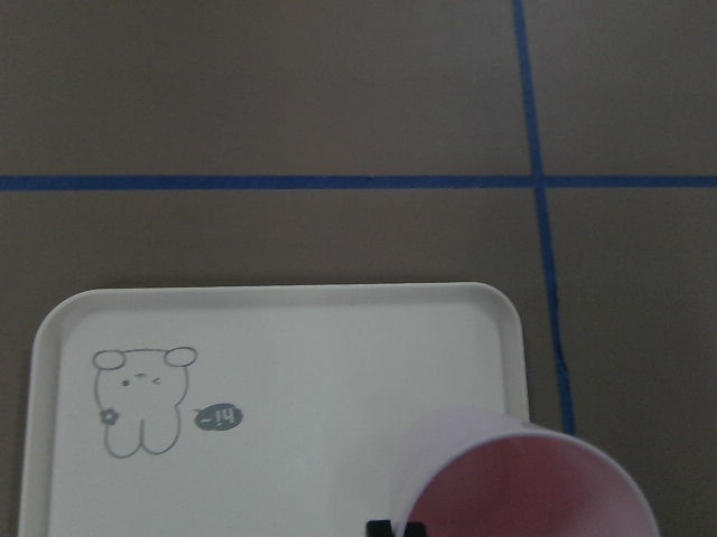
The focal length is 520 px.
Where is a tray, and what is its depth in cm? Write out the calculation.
Pixel: (213, 411)
Endpoints: (28, 416), (527, 407)
Span in pixels = sqrt((527 - 28)^2 + (416 - 407)^2) = 499 px
Real span: about 29.8 cm
Depth = focal length * real span / span in pixels = 520 * 29.8 / 499 = 31.1 cm
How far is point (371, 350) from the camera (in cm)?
32.8
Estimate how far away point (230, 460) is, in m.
0.305
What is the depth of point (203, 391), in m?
0.310
